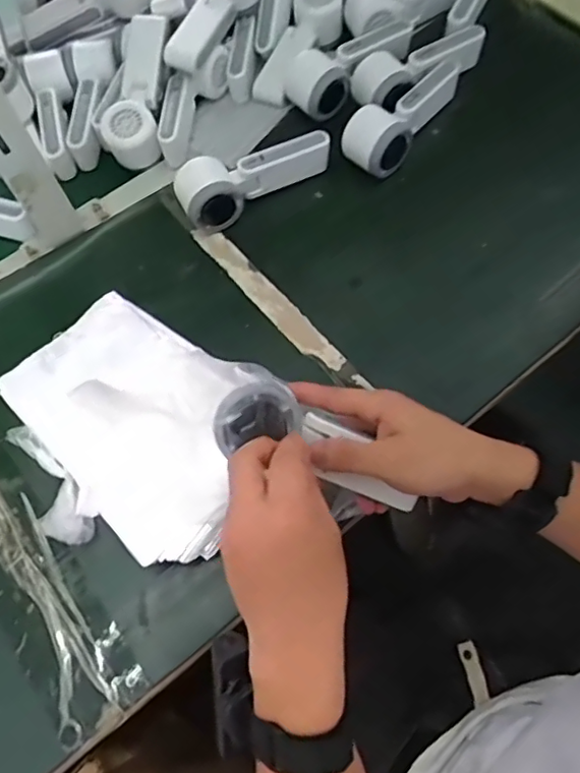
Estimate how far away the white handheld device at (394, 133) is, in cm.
60.8
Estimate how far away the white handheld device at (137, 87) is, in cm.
64.6
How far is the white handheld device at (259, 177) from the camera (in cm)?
61.6
